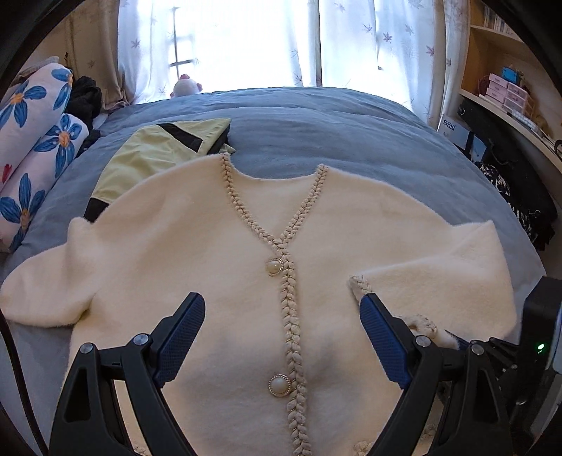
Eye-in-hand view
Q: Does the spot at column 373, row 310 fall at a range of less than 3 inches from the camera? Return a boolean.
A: False
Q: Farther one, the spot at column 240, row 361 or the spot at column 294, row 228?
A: The spot at column 294, row 228
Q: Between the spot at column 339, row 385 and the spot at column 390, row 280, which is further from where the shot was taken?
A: The spot at column 390, row 280
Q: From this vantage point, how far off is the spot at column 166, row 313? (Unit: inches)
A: 7.9 inches
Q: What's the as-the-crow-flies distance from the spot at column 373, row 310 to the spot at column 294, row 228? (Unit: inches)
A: 8.0 inches
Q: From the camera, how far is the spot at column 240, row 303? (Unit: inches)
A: 8.5 inches
